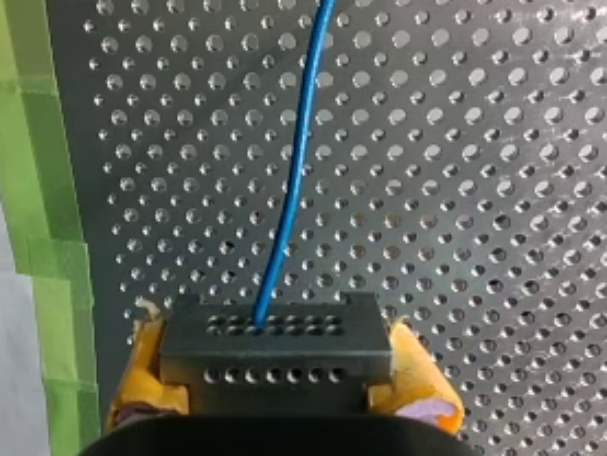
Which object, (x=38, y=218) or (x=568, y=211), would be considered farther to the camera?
(x=38, y=218)

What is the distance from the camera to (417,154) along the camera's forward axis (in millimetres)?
374

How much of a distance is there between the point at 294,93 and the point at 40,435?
0.318 m

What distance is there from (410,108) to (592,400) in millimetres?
216

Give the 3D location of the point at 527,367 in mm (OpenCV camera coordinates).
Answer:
(138, 86, 415)

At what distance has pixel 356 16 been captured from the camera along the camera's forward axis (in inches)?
13.85

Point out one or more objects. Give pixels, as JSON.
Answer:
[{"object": "blue cable", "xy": [294, 163]}, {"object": "grey connector", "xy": [275, 347]}]

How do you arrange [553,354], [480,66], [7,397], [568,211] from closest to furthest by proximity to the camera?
[480,66] < [568,211] < [553,354] < [7,397]

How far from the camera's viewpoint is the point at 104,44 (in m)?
0.369

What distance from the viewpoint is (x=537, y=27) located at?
0.346 metres

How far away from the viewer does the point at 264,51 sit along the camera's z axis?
36.3cm

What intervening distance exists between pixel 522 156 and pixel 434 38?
8.0 cm

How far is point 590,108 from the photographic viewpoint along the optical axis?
357 mm

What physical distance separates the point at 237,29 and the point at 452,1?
11.2 centimetres

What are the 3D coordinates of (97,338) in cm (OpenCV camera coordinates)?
(-14.0, 7.5, 43.9)

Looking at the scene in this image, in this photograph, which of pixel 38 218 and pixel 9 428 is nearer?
pixel 38 218

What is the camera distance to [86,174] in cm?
39.7

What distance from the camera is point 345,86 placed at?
365 millimetres
